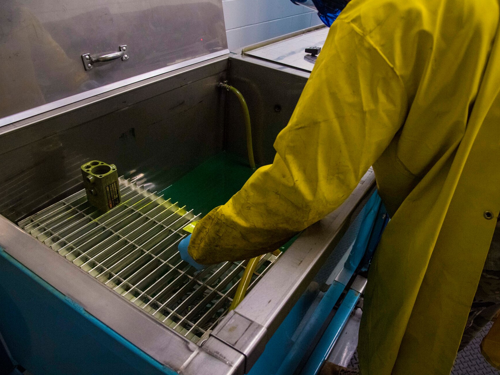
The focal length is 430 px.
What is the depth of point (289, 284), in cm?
90.6
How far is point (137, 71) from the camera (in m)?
1.574
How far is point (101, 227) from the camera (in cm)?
141.7
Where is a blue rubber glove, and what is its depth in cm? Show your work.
Location: (187, 256)
Edge pixels: (180, 241), (198, 270)
Span in pixels = sqrt((198 - 180)**2 + (270 - 241)**2) = 34 px
True span ~ 10.0 cm
Depth = focal length * true span / span in pixels = 430 * 10.0 / 34 = 126.5 cm
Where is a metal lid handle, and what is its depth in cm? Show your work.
Location: (103, 57)
Edge pixels: (82, 63), (125, 52)
Span in pixels = sqrt((125 - 82)**2 + (63 - 52)**2) = 44 px
True span ~ 14.7 cm
Depth = focal length * true span / span in pixels = 430 * 14.7 / 44 = 143.7 cm
